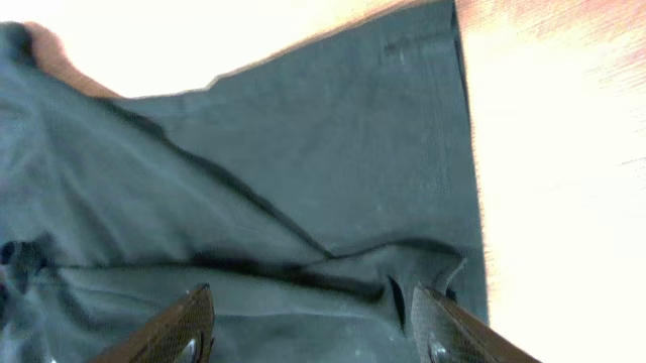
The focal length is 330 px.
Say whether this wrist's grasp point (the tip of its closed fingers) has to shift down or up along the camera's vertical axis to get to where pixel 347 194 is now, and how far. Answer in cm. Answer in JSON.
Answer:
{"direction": "up", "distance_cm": 2.5}

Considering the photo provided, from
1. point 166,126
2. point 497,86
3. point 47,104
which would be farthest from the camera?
point 47,104

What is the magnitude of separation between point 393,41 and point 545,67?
0.091 metres

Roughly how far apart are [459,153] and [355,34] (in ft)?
0.346

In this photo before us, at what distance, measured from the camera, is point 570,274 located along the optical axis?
0.189 m

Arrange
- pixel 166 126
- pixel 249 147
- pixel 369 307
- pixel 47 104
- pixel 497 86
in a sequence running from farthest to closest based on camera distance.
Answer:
pixel 47 104 > pixel 166 126 > pixel 249 147 > pixel 369 307 > pixel 497 86

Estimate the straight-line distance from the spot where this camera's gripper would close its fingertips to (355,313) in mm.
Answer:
146

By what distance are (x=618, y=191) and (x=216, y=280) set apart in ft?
0.901

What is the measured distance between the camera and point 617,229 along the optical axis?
181 mm

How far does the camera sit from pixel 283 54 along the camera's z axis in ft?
0.789

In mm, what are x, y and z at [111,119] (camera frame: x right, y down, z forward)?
(-192, -56, 299)

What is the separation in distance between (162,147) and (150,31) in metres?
0.100

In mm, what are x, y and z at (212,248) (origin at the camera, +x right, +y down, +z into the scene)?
(-89, 56, 270)

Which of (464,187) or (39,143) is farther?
(39,143)

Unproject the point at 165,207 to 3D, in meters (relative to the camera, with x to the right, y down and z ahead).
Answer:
(-0.135, 0.023, 0.284)

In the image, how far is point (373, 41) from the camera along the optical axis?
219mm

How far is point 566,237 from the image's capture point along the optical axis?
18.9 cm

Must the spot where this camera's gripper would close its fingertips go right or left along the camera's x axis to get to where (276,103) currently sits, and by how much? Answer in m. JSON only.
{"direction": "left", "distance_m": 0.033}

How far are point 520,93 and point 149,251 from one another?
0.312 m

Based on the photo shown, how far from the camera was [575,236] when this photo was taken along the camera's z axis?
0.188 m

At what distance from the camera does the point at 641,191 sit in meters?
0.177

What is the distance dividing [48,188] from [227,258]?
221mm

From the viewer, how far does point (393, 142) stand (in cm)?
21.8

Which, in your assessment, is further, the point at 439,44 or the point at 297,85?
the point at 297,85

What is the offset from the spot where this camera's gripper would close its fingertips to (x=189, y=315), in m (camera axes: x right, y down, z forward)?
(-0.030, -0.004, -0.019)

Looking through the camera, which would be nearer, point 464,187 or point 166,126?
point 464,187

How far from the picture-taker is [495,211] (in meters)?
0.201
